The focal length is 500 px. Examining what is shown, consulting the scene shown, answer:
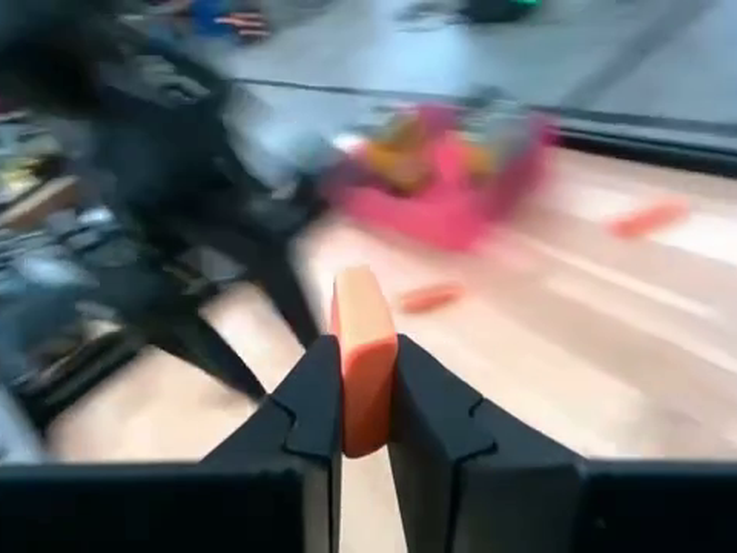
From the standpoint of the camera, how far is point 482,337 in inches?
18.41

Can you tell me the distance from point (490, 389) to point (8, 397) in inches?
21.99

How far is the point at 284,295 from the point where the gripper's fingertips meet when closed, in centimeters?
14.2

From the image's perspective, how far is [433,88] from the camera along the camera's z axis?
9.864 feet

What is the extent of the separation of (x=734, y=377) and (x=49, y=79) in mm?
440

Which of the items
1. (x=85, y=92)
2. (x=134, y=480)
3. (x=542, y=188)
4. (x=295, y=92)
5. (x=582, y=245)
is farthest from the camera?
(x=295, y=92)

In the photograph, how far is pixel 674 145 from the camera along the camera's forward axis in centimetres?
54.8

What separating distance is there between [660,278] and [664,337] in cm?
6.3

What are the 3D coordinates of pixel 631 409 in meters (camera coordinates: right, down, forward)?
(0.184, 0.093, 0.371)

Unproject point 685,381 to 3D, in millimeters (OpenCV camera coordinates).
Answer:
(221, 74, 373)

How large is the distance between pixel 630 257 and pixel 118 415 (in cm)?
58.0

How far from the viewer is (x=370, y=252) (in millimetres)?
632

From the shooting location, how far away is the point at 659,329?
409mm

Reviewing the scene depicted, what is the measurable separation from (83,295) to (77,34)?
0.103 metres

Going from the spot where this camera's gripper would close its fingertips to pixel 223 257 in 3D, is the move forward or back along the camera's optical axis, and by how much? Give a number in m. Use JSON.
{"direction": "forward", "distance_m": 0.126}

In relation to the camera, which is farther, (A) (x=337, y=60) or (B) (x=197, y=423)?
(A) (x=337, y=60)

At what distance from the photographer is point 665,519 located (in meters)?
0.036

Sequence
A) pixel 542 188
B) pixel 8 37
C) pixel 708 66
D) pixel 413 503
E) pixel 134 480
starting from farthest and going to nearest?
pixel 708 66, pixel 542 188, pixel 8 37, pixel 413 503, pixel 134 480

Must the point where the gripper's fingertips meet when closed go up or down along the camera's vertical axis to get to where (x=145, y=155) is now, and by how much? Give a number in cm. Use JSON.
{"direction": "up", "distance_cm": 7.0}

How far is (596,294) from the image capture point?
45.6 cm

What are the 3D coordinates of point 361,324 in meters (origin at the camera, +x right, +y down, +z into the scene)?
(-0.002, 0.009, 0.095)

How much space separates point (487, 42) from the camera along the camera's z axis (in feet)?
10.588

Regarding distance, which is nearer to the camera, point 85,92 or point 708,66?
point 85,92

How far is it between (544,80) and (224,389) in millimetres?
2523

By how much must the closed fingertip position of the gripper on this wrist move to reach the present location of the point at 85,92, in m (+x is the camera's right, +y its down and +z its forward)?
(-0.119, -0.095, 0.089)

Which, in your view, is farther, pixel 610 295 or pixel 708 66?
pixel 708 66

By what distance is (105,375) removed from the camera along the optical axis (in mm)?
643
